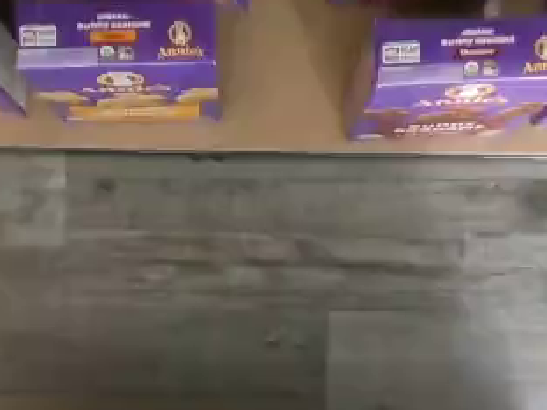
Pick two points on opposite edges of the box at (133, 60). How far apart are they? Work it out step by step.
Physical span ≈ 13.5 cm
Edges: (20, 62), (215, 59)
Apparent span = √((215 − 20)² + (62 − 59)²) = 195 px
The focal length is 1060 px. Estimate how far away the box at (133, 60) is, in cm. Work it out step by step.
Distance = focal length × physical span / apparent span = 1060 × 13.5 / 195 = 73.4 cm
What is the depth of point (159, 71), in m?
0.750
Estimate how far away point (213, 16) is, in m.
0.731
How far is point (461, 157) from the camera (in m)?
0.992
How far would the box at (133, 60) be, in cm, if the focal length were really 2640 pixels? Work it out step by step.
Distance = focal length × physical span / apparent span = 2640 × 13.5 / 195 = 182.8 cm
